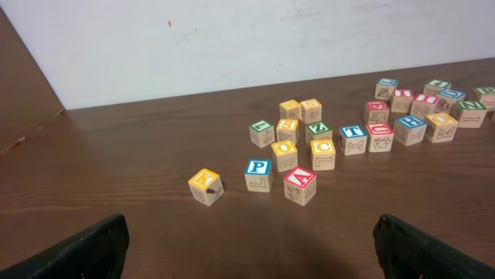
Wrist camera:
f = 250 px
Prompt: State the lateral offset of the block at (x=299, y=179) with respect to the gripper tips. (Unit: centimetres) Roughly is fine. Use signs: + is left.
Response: -6

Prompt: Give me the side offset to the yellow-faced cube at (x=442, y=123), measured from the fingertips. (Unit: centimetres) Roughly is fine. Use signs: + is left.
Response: -27

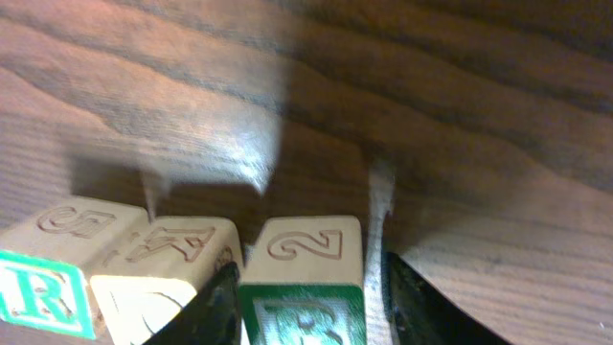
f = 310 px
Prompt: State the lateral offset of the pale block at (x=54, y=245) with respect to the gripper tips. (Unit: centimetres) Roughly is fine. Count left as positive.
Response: 7

